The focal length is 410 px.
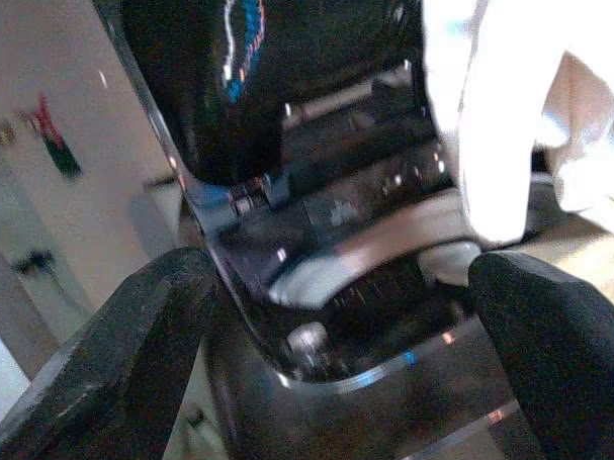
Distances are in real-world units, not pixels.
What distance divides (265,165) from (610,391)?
0.476 m

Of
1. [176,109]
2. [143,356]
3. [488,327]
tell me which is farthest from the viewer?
[176,109]

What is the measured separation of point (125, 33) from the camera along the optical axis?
1.468 ft

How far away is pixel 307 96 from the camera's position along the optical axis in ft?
1.651

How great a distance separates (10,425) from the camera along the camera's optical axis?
54 mm

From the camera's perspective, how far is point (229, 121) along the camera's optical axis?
475 mm

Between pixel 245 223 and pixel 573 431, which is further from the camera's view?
pixel 245 223

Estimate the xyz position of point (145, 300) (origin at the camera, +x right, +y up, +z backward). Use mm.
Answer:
(-28, -12, -72)

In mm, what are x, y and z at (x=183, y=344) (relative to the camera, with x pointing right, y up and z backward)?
(-24, -23, -82)

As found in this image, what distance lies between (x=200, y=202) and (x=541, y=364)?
1.501 ft

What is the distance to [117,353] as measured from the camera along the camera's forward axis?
6.2 centimetres

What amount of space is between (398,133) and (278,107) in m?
0.189

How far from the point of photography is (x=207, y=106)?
0.461 meters

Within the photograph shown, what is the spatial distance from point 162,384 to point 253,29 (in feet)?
1.421

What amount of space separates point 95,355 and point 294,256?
48.4cm

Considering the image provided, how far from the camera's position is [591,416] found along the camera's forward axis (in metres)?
0.062

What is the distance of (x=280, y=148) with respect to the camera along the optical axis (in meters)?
0.517

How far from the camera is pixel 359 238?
0.547 metres

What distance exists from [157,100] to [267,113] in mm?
126

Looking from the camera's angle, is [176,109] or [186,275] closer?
[186,275]

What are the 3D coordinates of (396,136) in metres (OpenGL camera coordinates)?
(0.128, 0.133, -0.586)

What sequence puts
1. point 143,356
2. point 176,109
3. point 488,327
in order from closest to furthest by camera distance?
point 143,356, point 488,327, point 176,109

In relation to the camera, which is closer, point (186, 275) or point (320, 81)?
point (186, 275)
